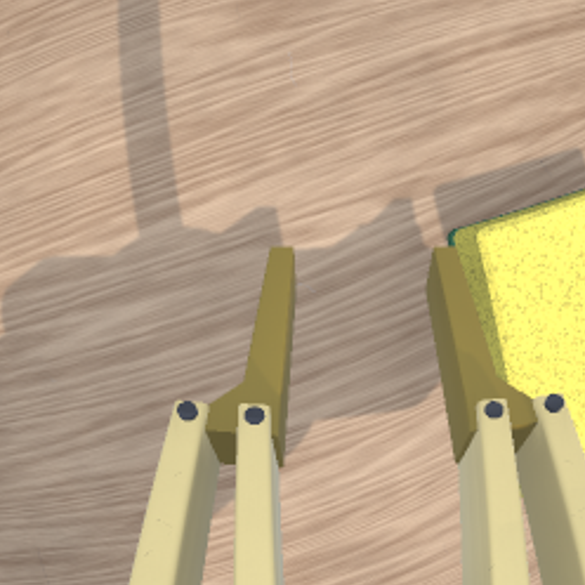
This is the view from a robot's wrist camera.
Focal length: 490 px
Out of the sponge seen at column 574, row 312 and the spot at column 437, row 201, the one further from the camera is the spot at column 437, row 201.
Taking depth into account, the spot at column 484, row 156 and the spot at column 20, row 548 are 25.7 cm apart.
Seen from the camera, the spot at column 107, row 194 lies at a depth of 16.7 cm.
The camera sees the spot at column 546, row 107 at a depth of 17.1 cm.
